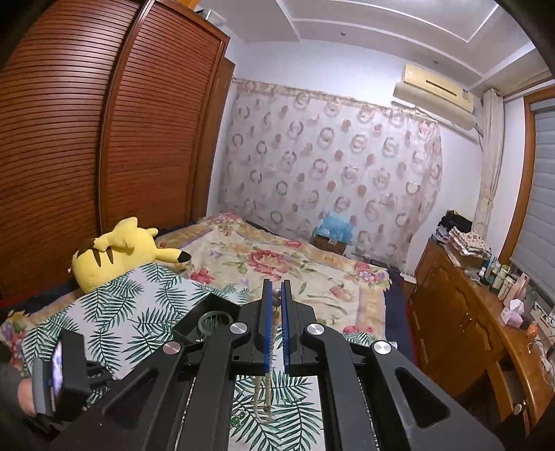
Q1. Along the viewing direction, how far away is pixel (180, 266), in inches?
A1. 37.0in.

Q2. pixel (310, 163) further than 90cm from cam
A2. Yes.

